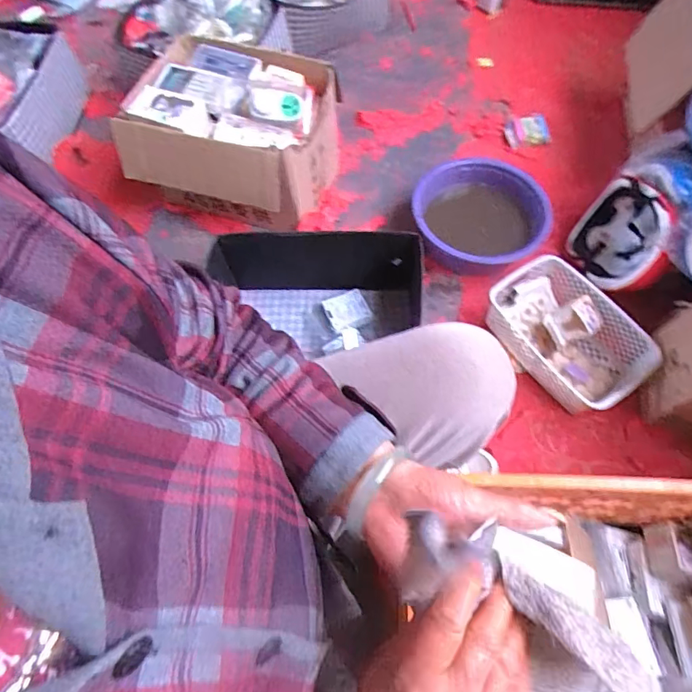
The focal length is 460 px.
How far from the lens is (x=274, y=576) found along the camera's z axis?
28.1cm

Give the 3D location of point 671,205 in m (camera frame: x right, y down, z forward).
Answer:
(0.598, -0.258, 0.836)

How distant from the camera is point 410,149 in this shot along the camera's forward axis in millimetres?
1261

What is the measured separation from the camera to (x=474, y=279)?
3.287ft

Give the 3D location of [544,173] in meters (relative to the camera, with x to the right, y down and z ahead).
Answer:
(0.531, -0.462, 1.219)

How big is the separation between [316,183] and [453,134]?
1.551 ft

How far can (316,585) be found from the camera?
12.69 inches

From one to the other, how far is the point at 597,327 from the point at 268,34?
120.5 cm

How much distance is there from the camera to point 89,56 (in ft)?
5.046

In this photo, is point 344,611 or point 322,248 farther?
point 322,248

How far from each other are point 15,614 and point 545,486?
21.43 inches

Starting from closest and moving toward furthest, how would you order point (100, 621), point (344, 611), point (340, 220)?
point (100, 621) < point (344, 611) < point (340, 220)

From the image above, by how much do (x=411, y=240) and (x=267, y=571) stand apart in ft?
2.315

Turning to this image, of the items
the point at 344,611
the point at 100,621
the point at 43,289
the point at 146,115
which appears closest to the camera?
the point at 100,621

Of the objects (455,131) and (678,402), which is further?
(455,131)

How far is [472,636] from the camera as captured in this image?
10.22 inches

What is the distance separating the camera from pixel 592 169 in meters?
1.163

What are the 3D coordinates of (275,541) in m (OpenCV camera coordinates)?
(-0.045, 0.123, 0.287)

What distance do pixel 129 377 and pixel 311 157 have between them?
894 mm

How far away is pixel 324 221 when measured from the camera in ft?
3.719

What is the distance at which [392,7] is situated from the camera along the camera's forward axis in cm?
142.8

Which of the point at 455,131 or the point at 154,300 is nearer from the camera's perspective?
the point at 154,300

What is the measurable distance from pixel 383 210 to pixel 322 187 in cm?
16.3
